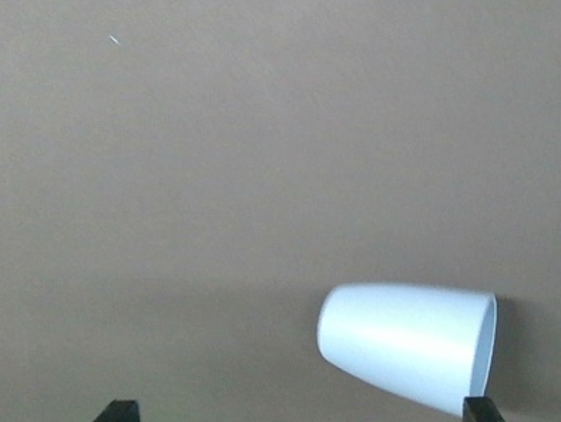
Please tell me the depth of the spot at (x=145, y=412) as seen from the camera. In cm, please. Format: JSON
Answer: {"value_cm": 51.6}
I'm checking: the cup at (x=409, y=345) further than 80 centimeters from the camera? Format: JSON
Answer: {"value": false}
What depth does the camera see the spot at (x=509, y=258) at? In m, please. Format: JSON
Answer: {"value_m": 0.358}
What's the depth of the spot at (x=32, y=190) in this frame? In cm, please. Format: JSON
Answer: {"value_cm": 53.5}
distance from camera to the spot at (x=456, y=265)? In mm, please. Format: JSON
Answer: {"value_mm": 374}
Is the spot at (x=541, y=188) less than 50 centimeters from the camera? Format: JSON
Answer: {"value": true}
